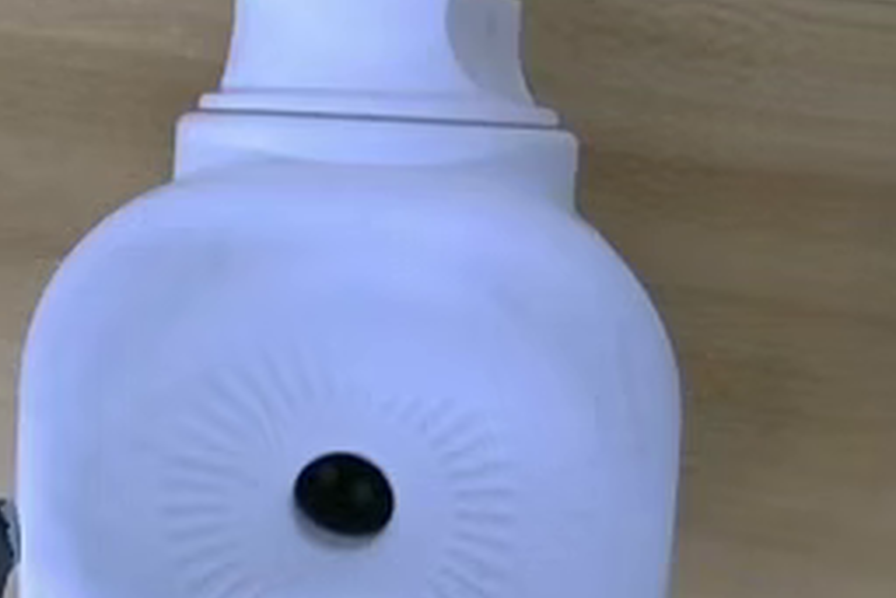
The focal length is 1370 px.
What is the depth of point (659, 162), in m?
0.138
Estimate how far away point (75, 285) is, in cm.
10.1
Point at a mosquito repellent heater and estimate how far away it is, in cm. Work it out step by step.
Position in the image: (351, 396)
Edge pixels: (40, 304), (652, 304)
Size in the image = 652 − 40 = 612 px
Actual size ≈ 4.6 cm
Distance = focal length × actual size / size in the image = 1370 × 4.6 / 612 = 10.3 cm
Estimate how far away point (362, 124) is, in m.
0.105
